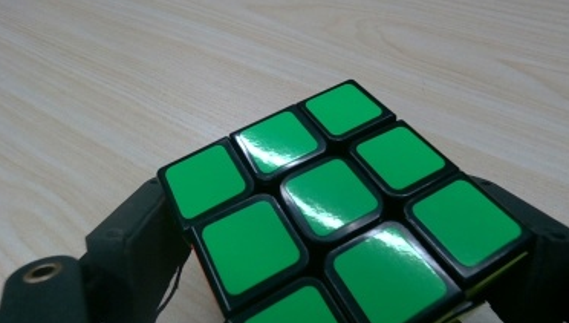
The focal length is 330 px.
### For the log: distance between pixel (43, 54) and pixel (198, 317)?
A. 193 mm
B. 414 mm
A

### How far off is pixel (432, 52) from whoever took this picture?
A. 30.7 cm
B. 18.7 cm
B

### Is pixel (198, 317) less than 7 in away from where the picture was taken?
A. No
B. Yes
B

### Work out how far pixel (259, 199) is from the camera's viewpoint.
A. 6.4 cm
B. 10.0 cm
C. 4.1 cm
A

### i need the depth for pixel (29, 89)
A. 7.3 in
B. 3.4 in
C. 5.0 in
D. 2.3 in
A

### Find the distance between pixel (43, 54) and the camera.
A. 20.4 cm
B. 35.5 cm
A

